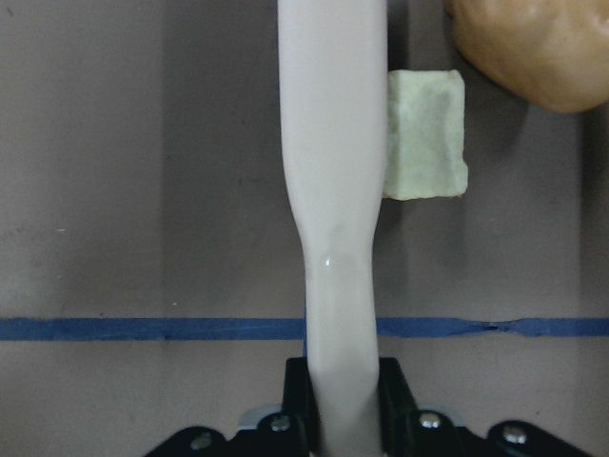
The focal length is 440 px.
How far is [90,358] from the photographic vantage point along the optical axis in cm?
19.6

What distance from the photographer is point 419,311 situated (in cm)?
21.9

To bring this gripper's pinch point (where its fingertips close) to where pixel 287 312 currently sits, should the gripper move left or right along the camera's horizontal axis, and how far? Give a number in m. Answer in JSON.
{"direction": "left", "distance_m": 0.022}

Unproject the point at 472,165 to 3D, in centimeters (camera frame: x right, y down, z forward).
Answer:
(8.3, -3.3, 22.1)

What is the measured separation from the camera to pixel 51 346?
0.636 ft

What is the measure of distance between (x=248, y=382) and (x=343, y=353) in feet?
0.275

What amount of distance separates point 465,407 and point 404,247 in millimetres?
88

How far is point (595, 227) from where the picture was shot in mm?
233

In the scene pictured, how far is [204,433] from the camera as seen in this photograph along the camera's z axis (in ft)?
0.350

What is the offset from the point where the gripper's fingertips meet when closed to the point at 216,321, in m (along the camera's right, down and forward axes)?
(-0.054, -0.015, 0.044)

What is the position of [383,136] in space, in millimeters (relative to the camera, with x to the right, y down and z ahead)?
(26, -32, 153)

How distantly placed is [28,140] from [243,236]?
0.332 feet

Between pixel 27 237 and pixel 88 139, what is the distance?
1.98 inches

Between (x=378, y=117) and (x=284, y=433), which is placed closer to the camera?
(x=284, y=433)

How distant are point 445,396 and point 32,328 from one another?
0.644 ft

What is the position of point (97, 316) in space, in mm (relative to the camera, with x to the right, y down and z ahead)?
(-93, 38, 196)

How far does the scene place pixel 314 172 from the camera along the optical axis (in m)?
0.149

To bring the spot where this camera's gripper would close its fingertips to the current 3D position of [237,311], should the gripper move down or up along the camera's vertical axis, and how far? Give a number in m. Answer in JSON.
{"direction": "up", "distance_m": 0.019}

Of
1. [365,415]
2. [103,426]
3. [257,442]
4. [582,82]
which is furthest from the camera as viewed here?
[103,426]

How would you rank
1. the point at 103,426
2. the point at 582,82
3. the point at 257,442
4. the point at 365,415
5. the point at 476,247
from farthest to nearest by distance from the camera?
the point at 476,247 > the point at 103,426 > the point at 582,82 > the point at 365,415 > the point at 257,442

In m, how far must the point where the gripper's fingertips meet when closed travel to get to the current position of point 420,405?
0.080

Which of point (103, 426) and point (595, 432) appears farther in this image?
point (595, 432)

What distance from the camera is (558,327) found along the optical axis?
0.231 m

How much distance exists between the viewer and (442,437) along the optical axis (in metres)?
0.107

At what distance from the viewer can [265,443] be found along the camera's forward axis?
0.106 meters

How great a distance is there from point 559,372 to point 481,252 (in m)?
0.078

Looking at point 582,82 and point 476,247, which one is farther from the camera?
point 476,247
